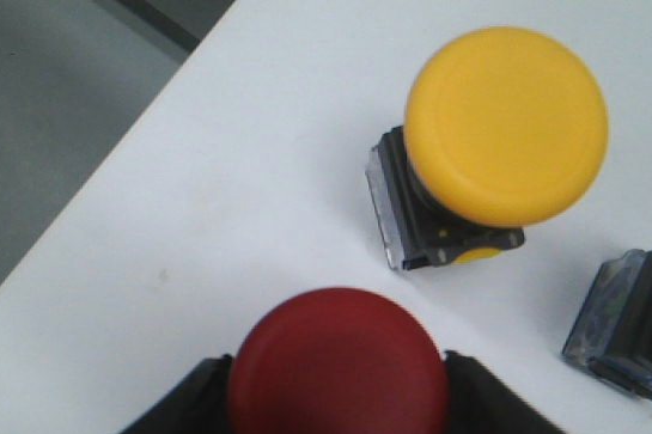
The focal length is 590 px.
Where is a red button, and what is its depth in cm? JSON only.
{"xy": [340, 381], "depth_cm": 9.9}
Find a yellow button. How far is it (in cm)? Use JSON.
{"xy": [505, 128], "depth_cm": 10.7}
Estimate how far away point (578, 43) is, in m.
0.195
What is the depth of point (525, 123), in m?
0.108
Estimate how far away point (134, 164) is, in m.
0.177
